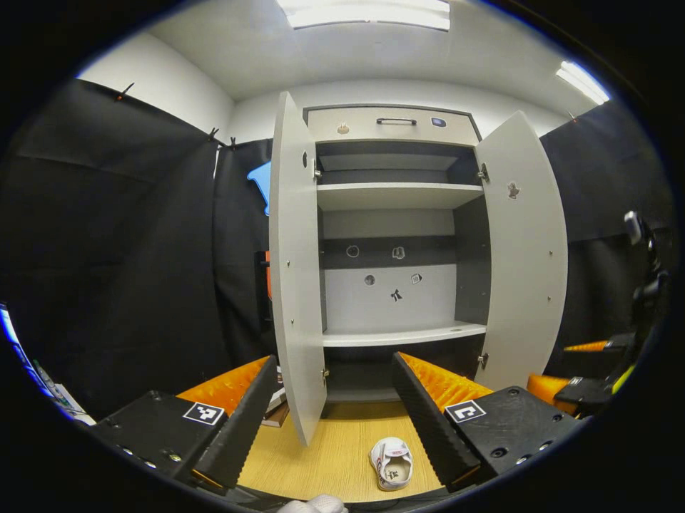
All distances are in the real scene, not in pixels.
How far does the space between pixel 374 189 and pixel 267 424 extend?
2.550 ft

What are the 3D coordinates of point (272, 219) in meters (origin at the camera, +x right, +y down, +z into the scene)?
(-0.091, -0.054, 0.281)

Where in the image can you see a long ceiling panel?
(364, 12)

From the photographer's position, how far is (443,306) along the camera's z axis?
71.8cm

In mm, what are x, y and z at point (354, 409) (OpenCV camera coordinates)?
(41, 548, 566)

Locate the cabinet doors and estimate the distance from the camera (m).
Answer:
[294, 263], 0.337 m

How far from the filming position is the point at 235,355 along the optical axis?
0.933m

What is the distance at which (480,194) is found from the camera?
1.733ft

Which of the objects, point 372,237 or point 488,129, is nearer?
point 372,237

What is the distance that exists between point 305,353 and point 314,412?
17.0 centimetres

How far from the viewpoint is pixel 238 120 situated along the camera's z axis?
1.369 meters

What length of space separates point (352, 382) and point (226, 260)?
796mm

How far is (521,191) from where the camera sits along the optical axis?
1.172 feet

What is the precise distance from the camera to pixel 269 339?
93.9cm

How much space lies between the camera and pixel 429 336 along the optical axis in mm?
487

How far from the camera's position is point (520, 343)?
34.6 centimetres

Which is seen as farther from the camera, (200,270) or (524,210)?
(200,270)

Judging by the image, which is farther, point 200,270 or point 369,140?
point 200,270

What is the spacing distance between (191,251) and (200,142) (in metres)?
0.634
